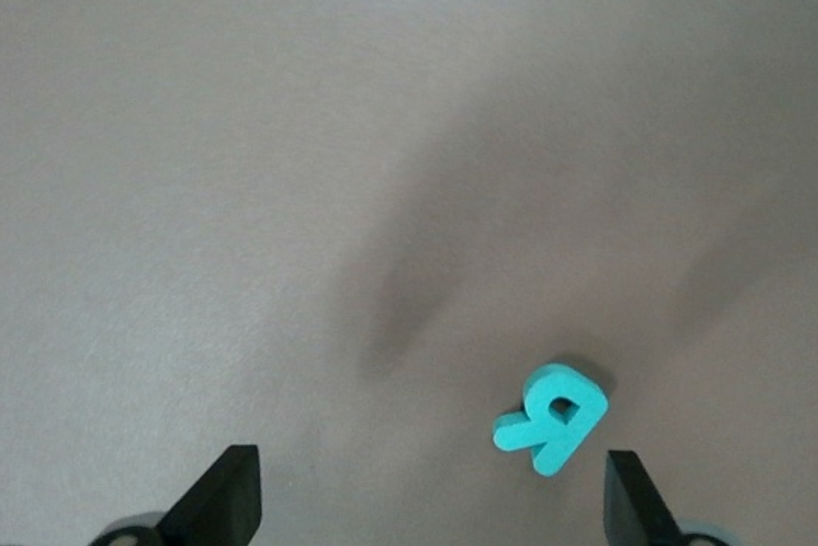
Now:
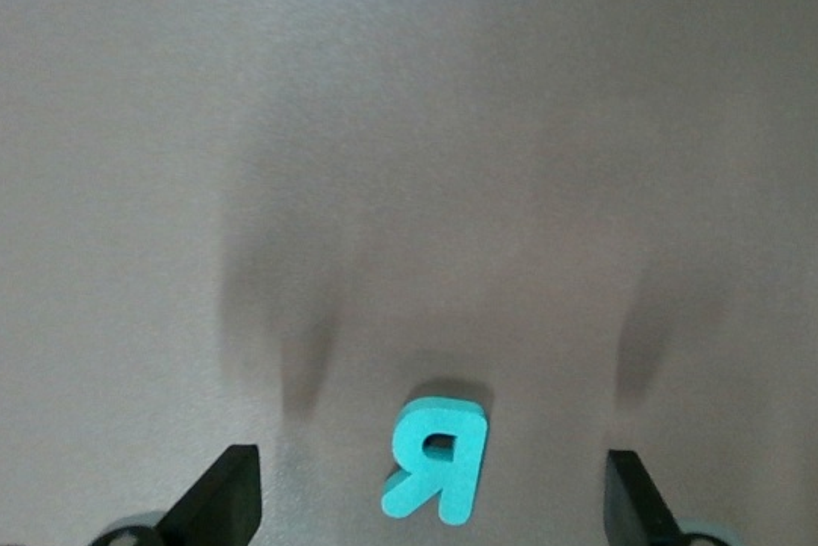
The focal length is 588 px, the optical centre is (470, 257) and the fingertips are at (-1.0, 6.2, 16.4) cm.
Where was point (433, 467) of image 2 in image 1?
[549, 423]
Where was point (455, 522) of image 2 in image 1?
[546, 474]
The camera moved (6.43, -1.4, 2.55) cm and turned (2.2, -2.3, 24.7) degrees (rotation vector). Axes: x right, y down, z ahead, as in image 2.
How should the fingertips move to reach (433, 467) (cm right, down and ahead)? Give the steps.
Same point in image 1: (549, 423)
Lens distortion: small
With the camera's turn undone = (549, 423) rotated by (-2.2, 2.3, -24.7) degrees = (642, 394)
Parallax in x = 642 - 433 = 209 px
Pixels from centre = 642 - 470 = 172 px
Depth = (focal length * move right - pixels from centre * move ahead) / parallax = (588 * 6.43 - 172 * 2.55) / 209 = (3780.84 - 438.6) / 209 = 3342.24 / 209 = 16.0 cm
Right of the camera = (x - centre x) * depth / focal length = (433 - 470) * 16.0 / 588 = -1.0 cm
Down from the camera = (y - centre y) * depth / focal length = (467 - 257) * 16.0 / 588 = 5.7 cm
From the fingertips = (right, down, depth) - fingertips = (-1.0, 5.7, 16.0) - (-1.0, 6.2, 16.4) = (0.0, -0.5, -0.4) cm
Between the fingers? yes
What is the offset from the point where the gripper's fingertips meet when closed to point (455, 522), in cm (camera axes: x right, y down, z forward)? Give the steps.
Same point in image 1: (546, 474)
Lens distortion: small
With the camera's turn undone = (546, 474) rotated by (-2.2, 2.3, -24.7) degrees = (661, 443)
Parallax in x = 661 - 455 = 206 px
Pixels from centre = 661 - 470 = 191 px
Depth = (focal length * move right - pixels from centre * move ahead) / parallax = (588 * 6.43 - 191 * 2.55) / 206 = (3780.84 - 487.05) / 206 = 3293.79 / 206 = 16.0 cm
Right of the camera = (x - centre x) * depth / focal length = (455 - 470) * 16.0 / 588 = -0.4 cm
Down from the camera = (y - centre y) * depth / focal length = (522 - 257) * 16.0 / 588 = 7.2 cm
From the fingertips = (right, down, depth) - fingertips = (-0.4, 7.2, 16.0) - (-1.0, 6.2, 16.4) = (0.6, 1.0, -0.4) cm
Between the fingers? maybe
